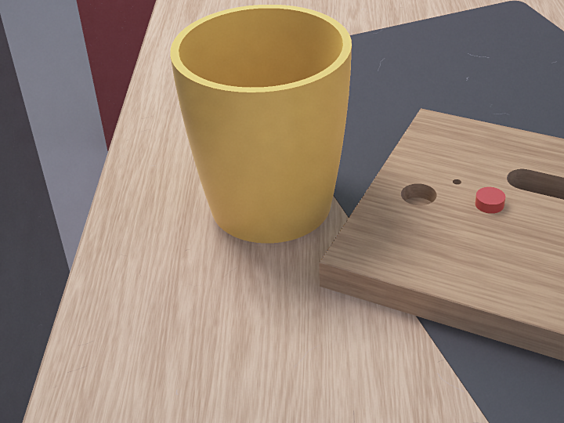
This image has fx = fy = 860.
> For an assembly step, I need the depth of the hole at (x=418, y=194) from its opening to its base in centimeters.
1
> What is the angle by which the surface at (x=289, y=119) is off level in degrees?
87
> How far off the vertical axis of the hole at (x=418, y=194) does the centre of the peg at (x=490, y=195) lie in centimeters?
4
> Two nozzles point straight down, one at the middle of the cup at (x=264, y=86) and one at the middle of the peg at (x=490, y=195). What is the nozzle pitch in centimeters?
13
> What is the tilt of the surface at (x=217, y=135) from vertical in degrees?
4
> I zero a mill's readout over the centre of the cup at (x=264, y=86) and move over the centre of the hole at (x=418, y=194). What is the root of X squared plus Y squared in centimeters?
9
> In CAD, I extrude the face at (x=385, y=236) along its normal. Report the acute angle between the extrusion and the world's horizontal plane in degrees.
90
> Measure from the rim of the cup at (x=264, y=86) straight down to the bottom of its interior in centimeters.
10
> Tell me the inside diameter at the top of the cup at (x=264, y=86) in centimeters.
9
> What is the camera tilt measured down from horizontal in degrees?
39
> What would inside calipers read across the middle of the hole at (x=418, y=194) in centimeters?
2
